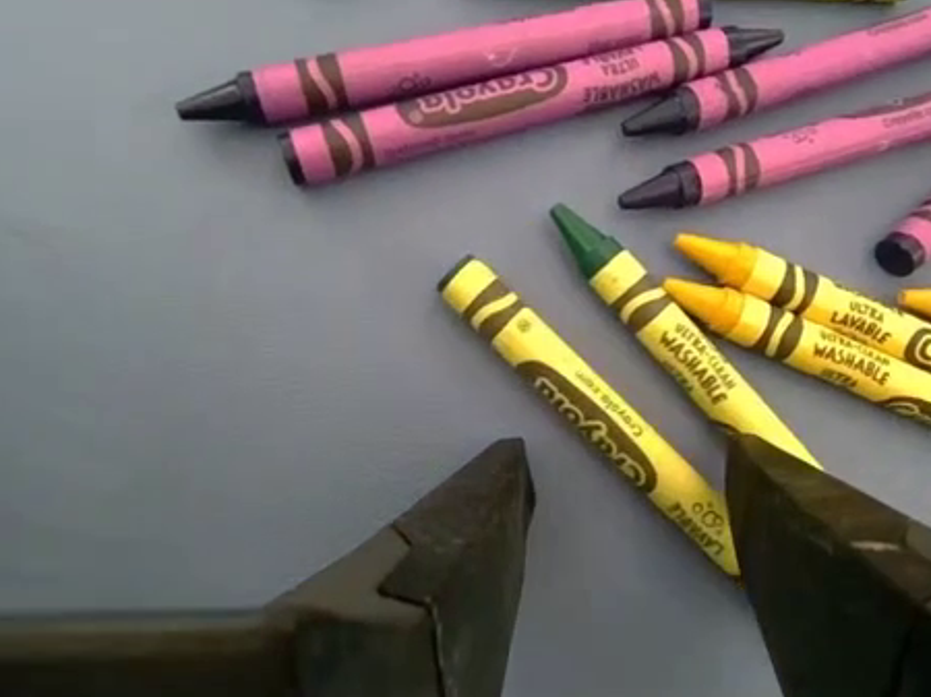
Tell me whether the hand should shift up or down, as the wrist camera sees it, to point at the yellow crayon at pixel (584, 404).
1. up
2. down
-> 1.
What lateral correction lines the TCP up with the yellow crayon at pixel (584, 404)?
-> left: 0.6 cm
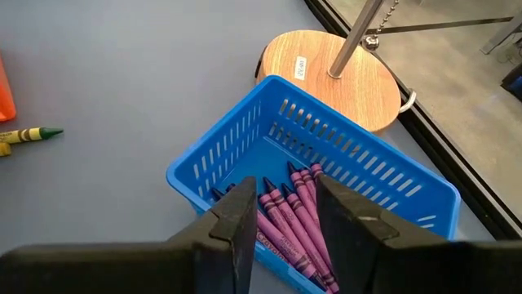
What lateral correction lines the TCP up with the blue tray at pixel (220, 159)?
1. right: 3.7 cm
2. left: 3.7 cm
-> 2.
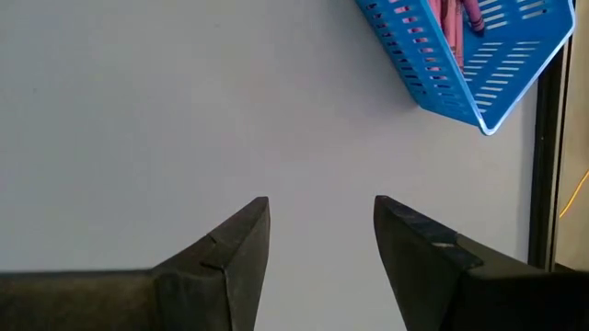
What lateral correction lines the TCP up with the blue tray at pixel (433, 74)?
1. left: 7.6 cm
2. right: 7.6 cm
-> 2.
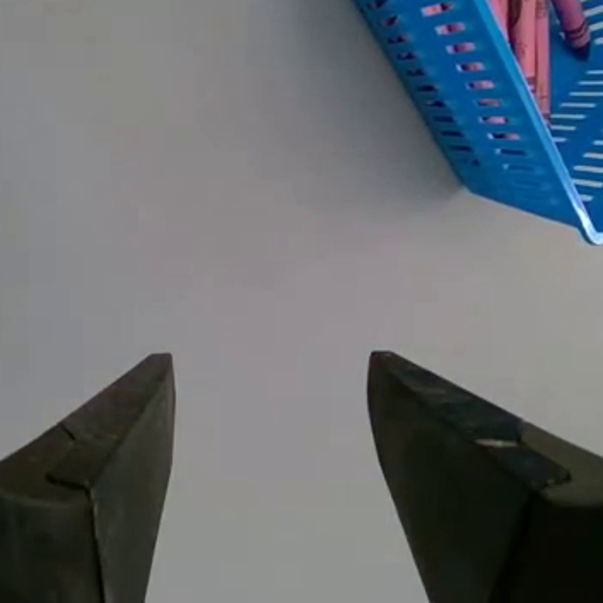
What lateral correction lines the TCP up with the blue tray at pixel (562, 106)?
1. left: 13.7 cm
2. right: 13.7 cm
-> 2.
